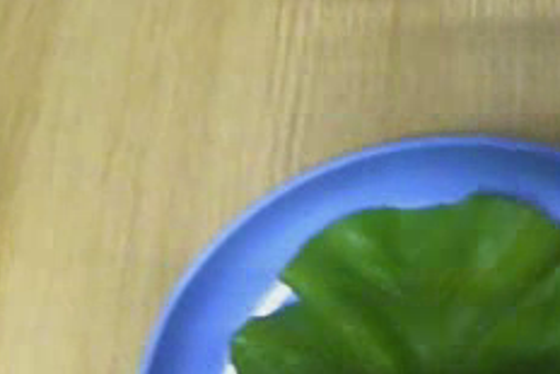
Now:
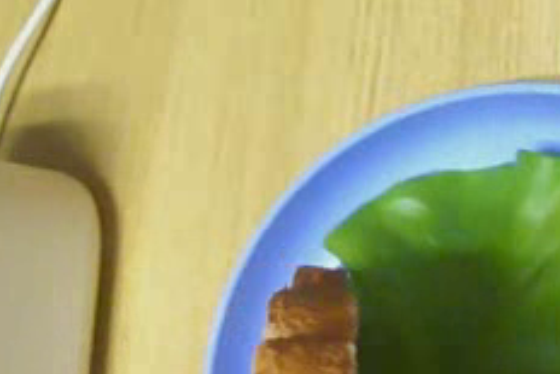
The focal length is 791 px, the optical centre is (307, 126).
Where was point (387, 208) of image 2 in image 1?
[341, 238]
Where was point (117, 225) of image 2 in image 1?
out of view
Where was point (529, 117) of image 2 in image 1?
[477, 164]
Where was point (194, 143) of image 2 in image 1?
[74, 158]
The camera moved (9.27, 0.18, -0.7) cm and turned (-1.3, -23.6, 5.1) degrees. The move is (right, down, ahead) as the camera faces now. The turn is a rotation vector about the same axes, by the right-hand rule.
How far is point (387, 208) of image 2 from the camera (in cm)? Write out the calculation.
Same point in image 1: (341, 238)
Lens distortion: too large to triangulate
Estimated depth ≈ 24.3 cm
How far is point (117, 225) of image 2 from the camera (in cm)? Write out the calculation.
Same point in image 1: out of view, so can't triangulate
Estimated depth ≈ 37.3 cm
